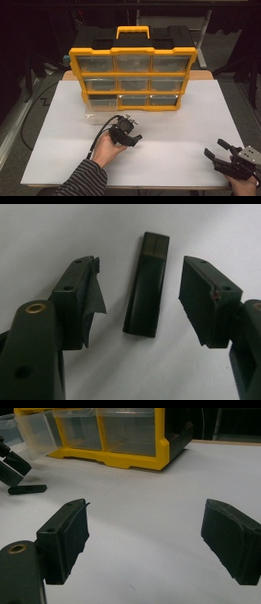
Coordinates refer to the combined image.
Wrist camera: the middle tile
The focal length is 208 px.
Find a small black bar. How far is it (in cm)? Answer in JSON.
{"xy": [147, 286], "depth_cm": 11.6}
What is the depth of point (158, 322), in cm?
12.2
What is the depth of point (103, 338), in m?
0.12
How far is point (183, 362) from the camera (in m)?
0.12
